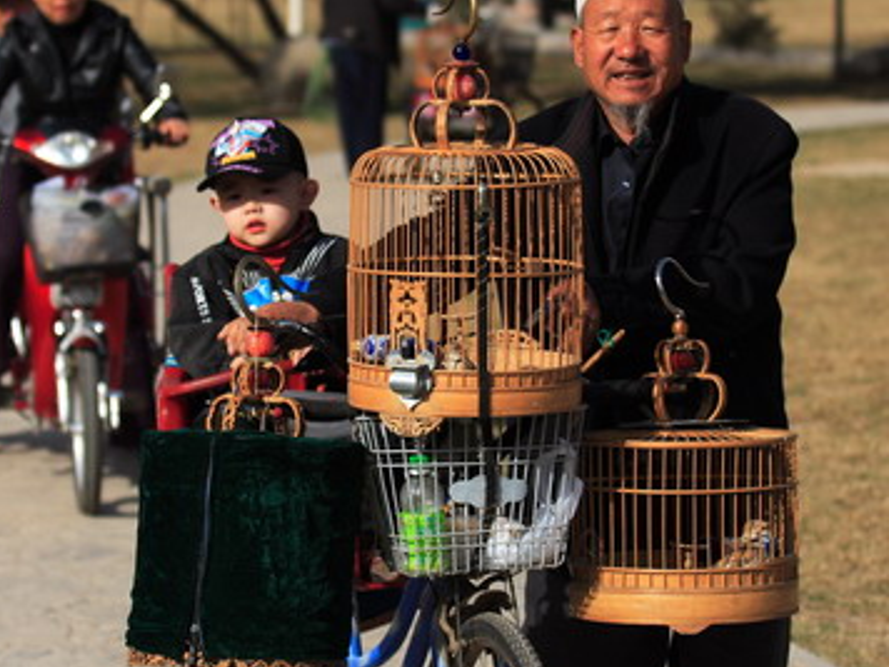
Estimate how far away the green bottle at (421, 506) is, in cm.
896.9
